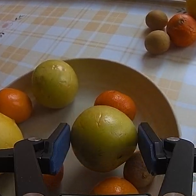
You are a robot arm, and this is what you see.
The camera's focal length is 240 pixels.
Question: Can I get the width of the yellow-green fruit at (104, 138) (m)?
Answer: I'd estimate 0.039 m.

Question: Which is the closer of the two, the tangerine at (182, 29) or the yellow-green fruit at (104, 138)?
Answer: The yellow-green fruit, by the look of it.

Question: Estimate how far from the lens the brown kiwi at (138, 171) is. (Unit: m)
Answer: The depth is 0.158 m.

